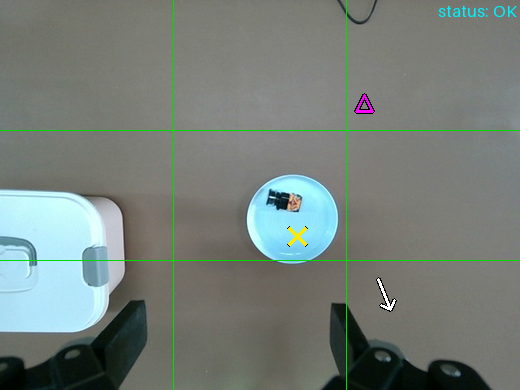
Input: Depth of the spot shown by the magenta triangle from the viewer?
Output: 62.8 centimeters
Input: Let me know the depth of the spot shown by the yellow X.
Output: 66.5 centimeters
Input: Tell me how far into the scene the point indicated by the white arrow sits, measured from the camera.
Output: 68.6 centimeters
